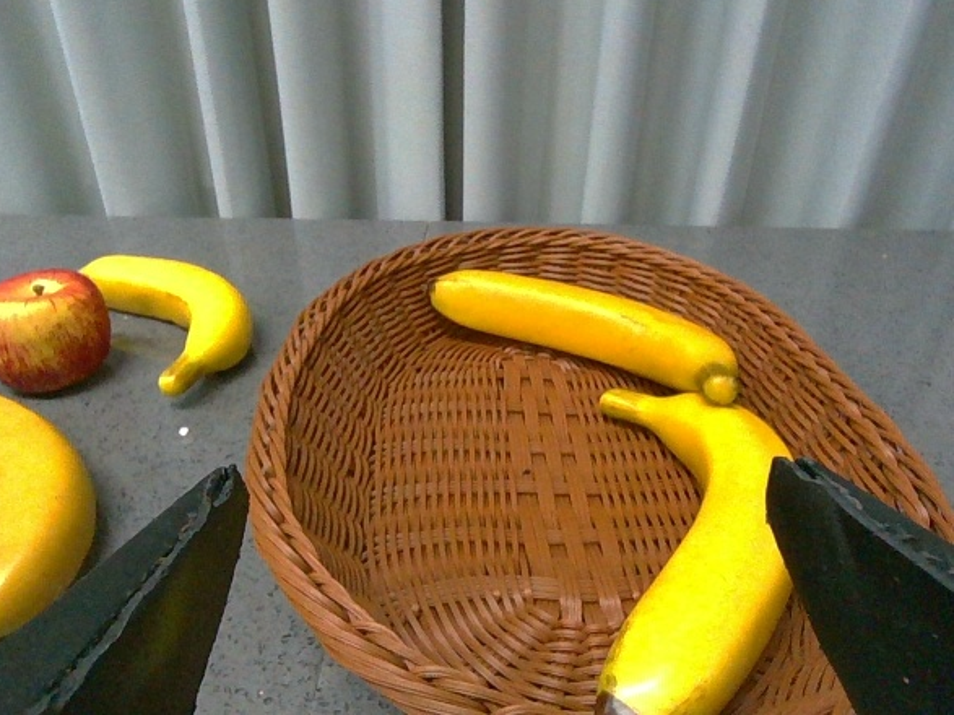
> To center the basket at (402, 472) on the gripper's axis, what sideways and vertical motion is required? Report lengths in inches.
Move the gripper 1.0 inches left and 5.8 inches down.
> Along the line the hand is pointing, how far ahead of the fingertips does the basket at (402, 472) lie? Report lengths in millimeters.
164 millimeters ahead.
